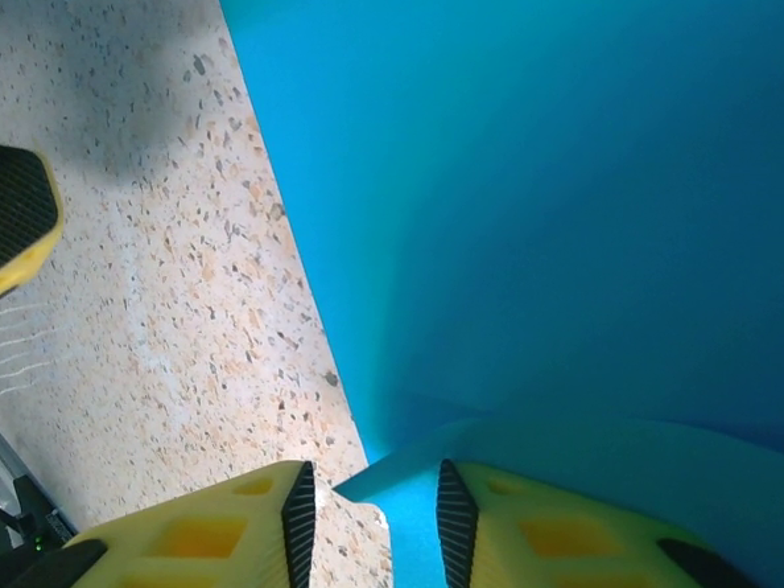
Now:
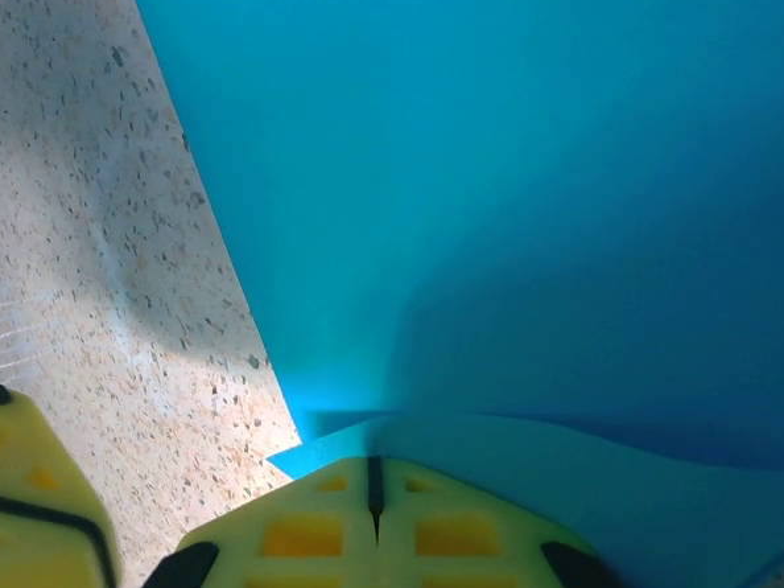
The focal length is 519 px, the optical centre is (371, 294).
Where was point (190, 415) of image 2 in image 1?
[250, 429]
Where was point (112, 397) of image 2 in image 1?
[160, 406]
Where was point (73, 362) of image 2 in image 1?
[117, 370]
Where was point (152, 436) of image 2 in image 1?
[202, 448]
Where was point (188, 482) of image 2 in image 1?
hidden
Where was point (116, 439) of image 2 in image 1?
[160, 449]
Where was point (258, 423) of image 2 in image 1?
[330, 441]
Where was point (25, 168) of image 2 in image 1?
[82, 174]
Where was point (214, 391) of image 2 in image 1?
[281, 407]
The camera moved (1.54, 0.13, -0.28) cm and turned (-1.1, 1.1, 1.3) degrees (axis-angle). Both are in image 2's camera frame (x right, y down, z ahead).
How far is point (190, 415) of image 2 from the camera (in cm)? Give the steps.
Match in image 1: (250, 429)
Lens distortion: small
Without the rotation = (250, 429) rotated by (1.1, -1.1, -1.3) degrees = (243, 422)
Parallax in x = 243 - 190 = 53 px
Pixels from centre = 243 - 371 = -128 px
Depth = (focal length × move right - pixels from centre × move ahead) / parallax = (519 × 1.54 - (-128) × (-0.28)) / 53 = (799.26 - 35.84) / 53 = 763.42 / 53 = 14.4 cm
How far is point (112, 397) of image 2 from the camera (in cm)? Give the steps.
Match in image 1: (160, 406)
Lens distortion: small
Without the rotation = (160, 406) rotated by (1.1, -1.1, -1.3) degrees = (152, 401)
Parallax in x = 152 - 112 = 40 px
Pixels from centre = 152 - 371 = -219 px
Depth = (focal length × move right - pixels from centre × move ahead) / parallax = (519 × 1.54 - (-219) × (-0.28)) / 40 = (799.26 - 61.32) / 40 = 737.94 / 40 = 18.4 cm
